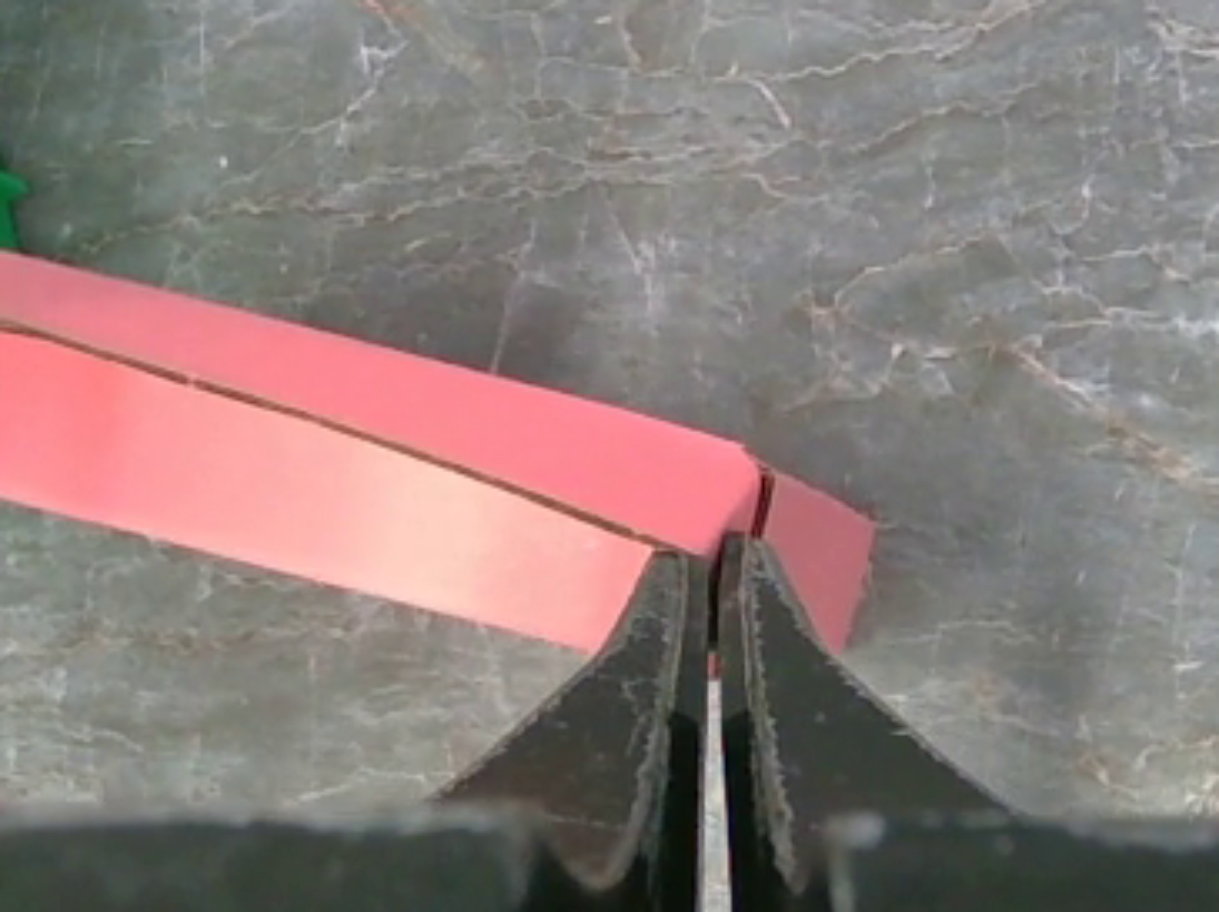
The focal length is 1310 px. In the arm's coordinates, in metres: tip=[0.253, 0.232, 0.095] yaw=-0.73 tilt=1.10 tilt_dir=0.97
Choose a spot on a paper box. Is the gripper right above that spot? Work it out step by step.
Paper box: pixel (188, 422)
Going straight down, the gripper lands at: (829, 611)
Gap right in the picture: about -0.069 m
Gap up in the picture: about 0.022 m
Picture right, in the arm's axes = (cos(yaw), sin(yaw)) = (cos(-0.73), sin(-0.73)) = (0.745, -0.667)
Picture up, in the arm's axes = (-sin(yaw), cos(yaw)) = (0.667, 0.745)
Move = gap right * picture right + gap up * picture up = -0.069 * (0.745, -0.667) + 0.022 * (0.667, 0.745) = (-0.037, 0.062) m
Goal = tip + move = (0.253, 0.232) + (-0.037, 0.062) = (0.216, 0.294) m
Distance to move = sqrt((-0.037)^2 + 0.062^2) = 0.072 m
Lined up (within 0.02 m)? 0.072 >= 0.02, so no
